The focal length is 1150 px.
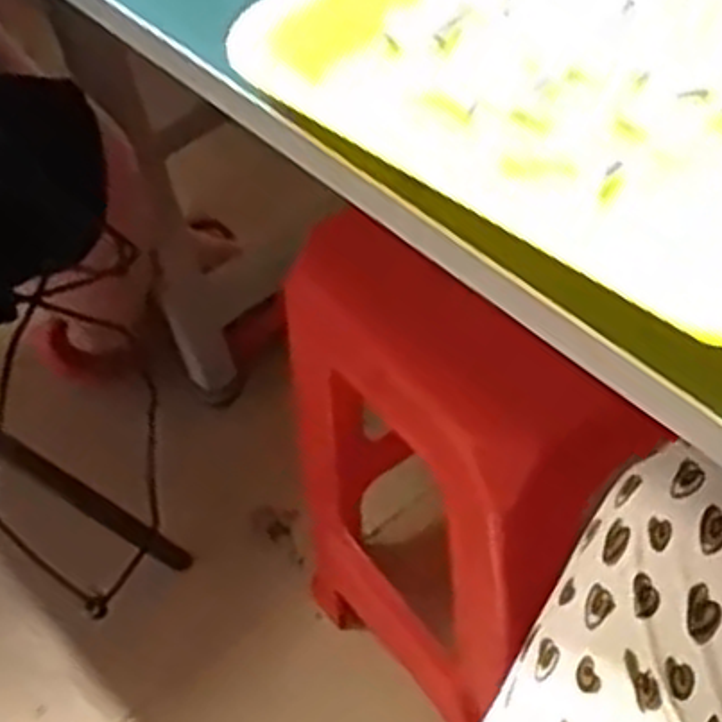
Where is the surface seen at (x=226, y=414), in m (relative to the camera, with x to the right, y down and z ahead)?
(-0.155, 0.067, 1.407)

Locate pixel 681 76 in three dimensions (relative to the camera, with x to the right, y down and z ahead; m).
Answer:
(0.124, -0.109, 0.442)

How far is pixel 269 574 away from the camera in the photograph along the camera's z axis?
1.194 m

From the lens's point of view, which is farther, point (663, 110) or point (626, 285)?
point (663, 110)

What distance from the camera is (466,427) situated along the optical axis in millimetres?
716

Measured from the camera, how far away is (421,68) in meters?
0.474

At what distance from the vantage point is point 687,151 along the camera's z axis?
1.397ft

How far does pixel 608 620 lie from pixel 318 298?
1.449ft

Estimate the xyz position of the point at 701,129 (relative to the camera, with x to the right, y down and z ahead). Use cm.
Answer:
(12.9, -8.7, 43.0)

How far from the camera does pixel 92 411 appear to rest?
139.4 centimetres

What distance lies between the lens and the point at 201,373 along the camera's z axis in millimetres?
1387

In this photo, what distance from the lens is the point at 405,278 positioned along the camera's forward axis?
0.782 m

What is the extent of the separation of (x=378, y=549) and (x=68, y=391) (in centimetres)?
42.6

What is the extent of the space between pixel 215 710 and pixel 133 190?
1.620 feet

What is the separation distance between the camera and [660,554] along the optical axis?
0.447 m

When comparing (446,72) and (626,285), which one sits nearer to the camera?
(626,285)

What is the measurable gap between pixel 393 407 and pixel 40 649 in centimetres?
57.0

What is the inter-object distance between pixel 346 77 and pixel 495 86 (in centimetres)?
5.9

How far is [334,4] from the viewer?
484mm

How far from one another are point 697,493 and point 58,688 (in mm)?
864
